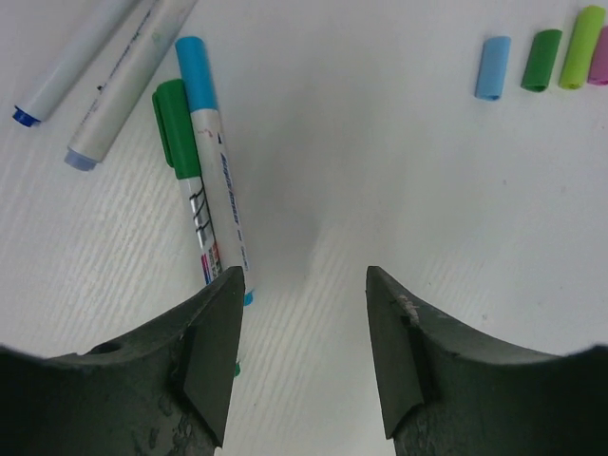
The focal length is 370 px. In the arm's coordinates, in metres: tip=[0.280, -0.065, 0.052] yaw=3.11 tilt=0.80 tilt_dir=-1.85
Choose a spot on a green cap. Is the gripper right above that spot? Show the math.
Green cap: pixel (172, 128)
Where the gripper would land: (285, 257)
Offset right in the picture ≈ -0.050 m
Offset up in the picture ≈ 0.060 m
Picture right, in the arm's axes = (cos(yaw), sin(yaw)) = (cos(3.11), sin(3.11)) = (-1.000, 0.032)
Picture up, in the arm's axes = (-sin(yaw), cos(yaw)) = (-0.032, -1.000)
Move = offset right · picture right + offset up · picture up = -0.050 · (-1.000, 0.032) + 0.060 · (-0.032, -1.000) = (0.048, -0.062) m
New position = tip + move = (0.280, -0.065) + (0.048, -0.062) = (0.328, -0.127) m
Distance to move = √(0.048² + (-0.062)²) = 0.078 m
Lined up (within 0.02 m)? 0.078 ≥ 0.02, so no
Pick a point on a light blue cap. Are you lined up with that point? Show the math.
Light blue cap: pixel (195, 71)
Where the gripper would land: (285, 257)
Offset right in the picture ≈ -0.040 m
Offset up in the picture ≈ 0.085 m
Picture right, in the arm's axes = (cos(yaw), sin(yaw)) = (cos(3.11), sin(3.11)) = (-1.000, 0.032)
Picture up, in the arm's axes = (-sin(yaw), cos(yaw)) = (-0.032, -1.000)
Move = offset right · picture right + offset up · picture up = -0.040 · (-1.000, 0.032) + 0.085 · (-0.032, -1.000) = (0.037, -0.086) m
New position = tip + move = (0.280, -0.065) + (0.037, -0.086) = (0.317, -0.151) m
Distance to move = √(0.037² + (-0.086)²) = 0.094 m
Lined up (within 0.02 m)? 0.094 ≥ 0.02, so no
